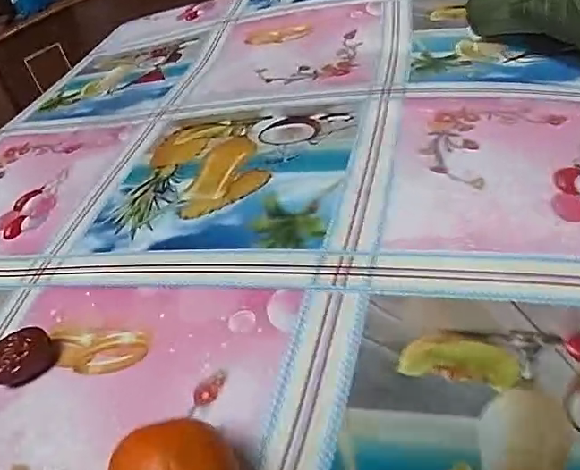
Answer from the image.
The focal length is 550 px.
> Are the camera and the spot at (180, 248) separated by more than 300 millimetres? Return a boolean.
false
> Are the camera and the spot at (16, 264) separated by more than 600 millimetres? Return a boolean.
false
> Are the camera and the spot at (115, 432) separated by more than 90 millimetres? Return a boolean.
true
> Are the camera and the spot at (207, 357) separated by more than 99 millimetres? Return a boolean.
true
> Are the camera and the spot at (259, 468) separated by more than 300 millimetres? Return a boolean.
false
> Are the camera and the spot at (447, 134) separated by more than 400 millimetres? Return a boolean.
false
